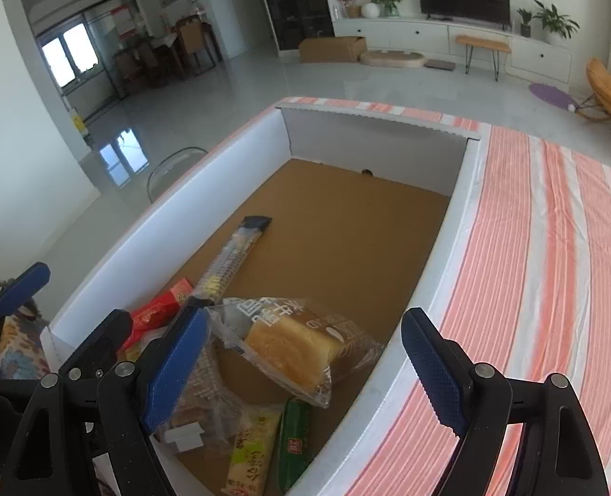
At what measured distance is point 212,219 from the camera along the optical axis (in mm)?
408

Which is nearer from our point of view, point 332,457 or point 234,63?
point 332,457

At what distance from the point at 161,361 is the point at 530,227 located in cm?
38.5

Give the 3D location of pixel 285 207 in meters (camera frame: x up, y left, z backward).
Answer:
(0.055, 0.027, -0.392)

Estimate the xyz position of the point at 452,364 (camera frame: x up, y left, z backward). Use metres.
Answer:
(-0.036, -0.045, -0.076)

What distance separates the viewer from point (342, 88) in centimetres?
200.0

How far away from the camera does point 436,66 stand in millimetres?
1948

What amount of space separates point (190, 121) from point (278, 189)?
2325 mm

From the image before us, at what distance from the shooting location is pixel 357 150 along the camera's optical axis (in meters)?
0.39

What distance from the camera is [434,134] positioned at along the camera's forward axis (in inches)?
11.76

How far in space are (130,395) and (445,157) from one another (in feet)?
1.20

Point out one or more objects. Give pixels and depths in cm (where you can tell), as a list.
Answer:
- white-walled cardboard box (427, 278): 18.9 cm
- clear-wrapped square bread loaf (293, 351)

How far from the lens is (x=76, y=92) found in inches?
119.50

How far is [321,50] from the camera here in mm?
2356

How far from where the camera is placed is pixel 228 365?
0.26 m

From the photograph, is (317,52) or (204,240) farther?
(317,52)

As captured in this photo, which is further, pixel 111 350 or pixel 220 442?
pixel 220 442

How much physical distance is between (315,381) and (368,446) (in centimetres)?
7.4
